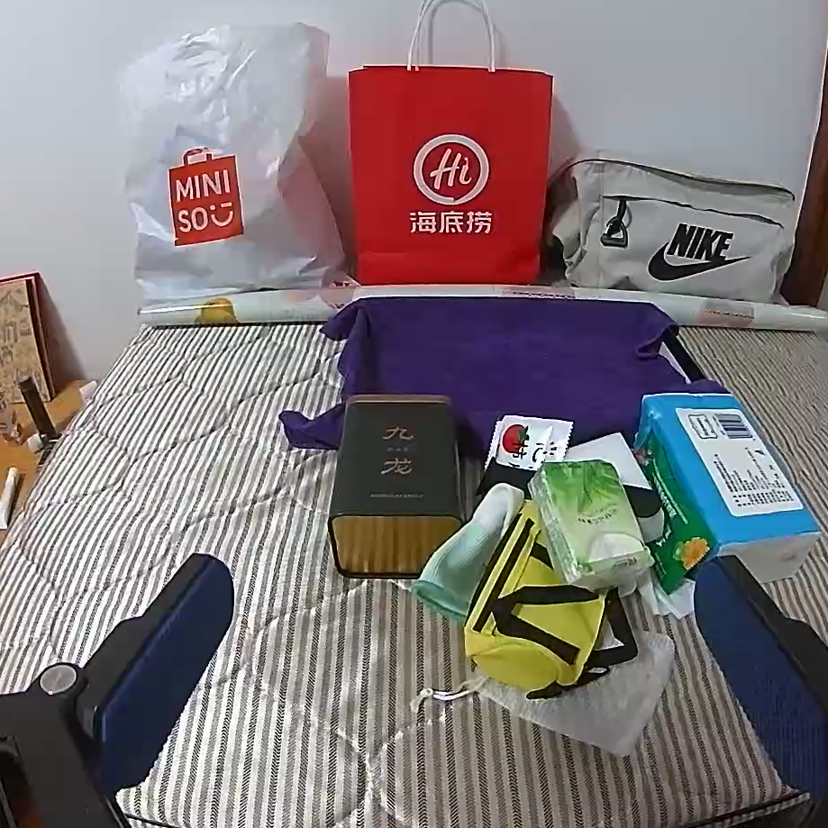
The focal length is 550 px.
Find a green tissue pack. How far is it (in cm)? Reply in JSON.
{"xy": [587, 522], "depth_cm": 30.3}
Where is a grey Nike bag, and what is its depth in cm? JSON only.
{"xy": [632, 224], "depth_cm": 63.1}
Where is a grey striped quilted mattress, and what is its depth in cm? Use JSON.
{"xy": [302, 750], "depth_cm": 24.8}
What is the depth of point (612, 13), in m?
0.584
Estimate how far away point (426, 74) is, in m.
0.525
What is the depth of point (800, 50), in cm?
60.9
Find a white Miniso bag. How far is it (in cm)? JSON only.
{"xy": [227, 196], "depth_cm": 52.0}
